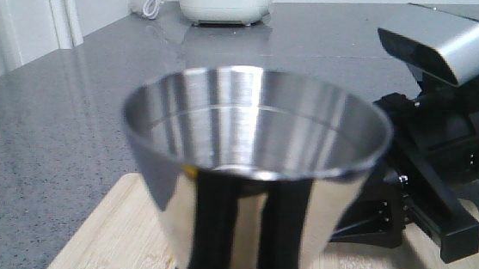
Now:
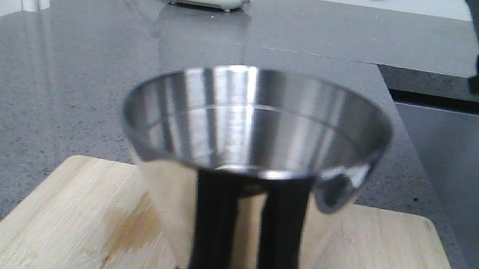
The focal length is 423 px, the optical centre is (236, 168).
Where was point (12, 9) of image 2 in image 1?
[50, 49]
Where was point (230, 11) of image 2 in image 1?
[251, 25]
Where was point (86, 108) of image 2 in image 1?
hidden
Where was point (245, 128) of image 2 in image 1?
moved
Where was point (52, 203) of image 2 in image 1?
[113, 217]
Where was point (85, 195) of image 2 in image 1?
[142, 208]
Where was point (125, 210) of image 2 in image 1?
hidden
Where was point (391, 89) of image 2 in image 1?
[420, 82]
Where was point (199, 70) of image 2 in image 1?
moved
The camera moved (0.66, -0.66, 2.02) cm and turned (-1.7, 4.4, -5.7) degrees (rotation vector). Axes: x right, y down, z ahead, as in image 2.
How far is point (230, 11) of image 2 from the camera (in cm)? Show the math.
In image 1: (251, 25)
Lens distortion: small
Corrected for the turn = (251, 25) rotated by (1.7, -4.4, 5.7) degrees = (233, 12)
Disparity in x = 233 - 230 = 3 px, too small to triangulate
Depth by eye: about 94.8 cm
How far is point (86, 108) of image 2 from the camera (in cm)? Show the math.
In image 1: hidden, so can't triangulate
Depth by eye: about 44.7 cm
